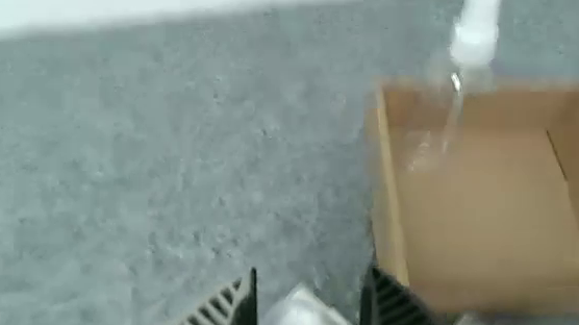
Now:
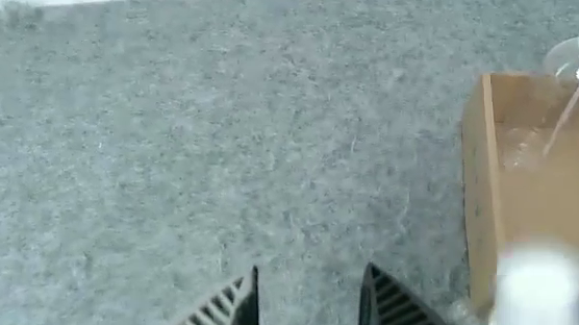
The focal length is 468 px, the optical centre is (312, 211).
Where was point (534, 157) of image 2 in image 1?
[432, 160]
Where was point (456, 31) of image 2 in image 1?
[357, 48]
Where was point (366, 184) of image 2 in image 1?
[276, 196]
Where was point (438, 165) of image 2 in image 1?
[345, 173]
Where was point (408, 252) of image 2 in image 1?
[320, 258]
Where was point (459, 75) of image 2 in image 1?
[361, 88]
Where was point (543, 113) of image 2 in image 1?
[432, 118]
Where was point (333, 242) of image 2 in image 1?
[246, 254]
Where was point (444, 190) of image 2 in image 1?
[351, 196]
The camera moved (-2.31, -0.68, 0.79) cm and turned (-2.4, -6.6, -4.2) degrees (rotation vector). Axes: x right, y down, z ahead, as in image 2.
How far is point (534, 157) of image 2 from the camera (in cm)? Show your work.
Match in image 1: (432, 160)
Lens distortion: small
Corrected for the turn = (432, 160) rotated by (2.4, 6.6, 4.2) degrees = (497, 149)
Shift in x = 497 - 534 = -37 px
Pixels from centre = 497 - 312 = 185 px
Depth = (focal length * move right - pixels from centre * move ahead) / shift = (468 * (-2.31) - 185 * 0.79) / (-37) = (-1081.08 - 146.15) / (-37) = -1227.23 / (-37) = 33.2 cm
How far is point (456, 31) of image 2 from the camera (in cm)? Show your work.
Match in image 1: (357, 48)
Lens distortion: small
Corrected for the turn = (357, 48) rotated by (2.4, 6.6, 4.2) degrees = (426, 28)
Shift in x = 426 - 456 = -30 px
Pixels from centre = 426 - 312 = 114 px
Depth = (focal length * move right - pixels from centre * move ahead) / shift = (468 * (-2.31) - 114 * 0.79) / (-30) = (-1081.08 - 90.06) / (-30) = -1171.14 / (-30) = 39.0 cm
